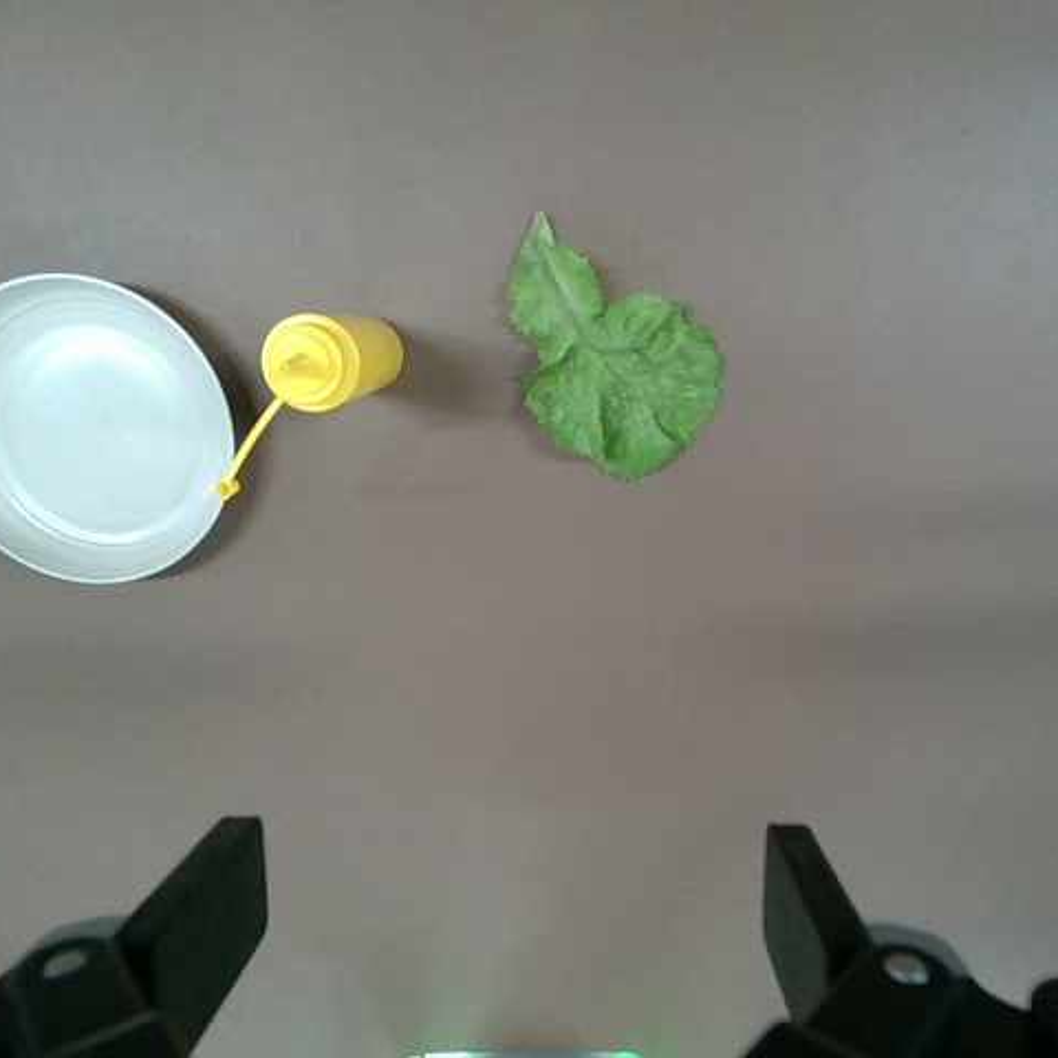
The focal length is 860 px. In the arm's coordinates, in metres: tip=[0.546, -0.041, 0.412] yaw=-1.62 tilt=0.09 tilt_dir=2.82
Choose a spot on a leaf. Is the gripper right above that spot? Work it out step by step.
Leaf: pixel (624, 384)
Where the gripper would land: (571, 493)
Offset right in the picture ≈ 0.035 m
Offset up in the picture ≈ 0.072 m
Picture right, in the arm's axes = (cos(yaw), sin(yaw)) = (cos(-1.62), sin(-1.62)) = (-0.049, -0.999)
Picture up, in the arm's axes = (-sin(yaw), cos(yaw)) = (0.999, -0.049)
Move = offset right * picture right + offset up * picture up = 0.035 * (-0.049, -0.999) + 0.072 * (0.999, -0.049) = (0.070, -0.038) m
Target = tip + move = (0.546, -0.041) + (0.070, -0.038) = (0.616, -0.079) m
Distance to move = sqrt(0.070^2 + (-0.038)^2) = 0.080 m
Lined up (within 0.02 m)? 0.080 >= 0.02, so no
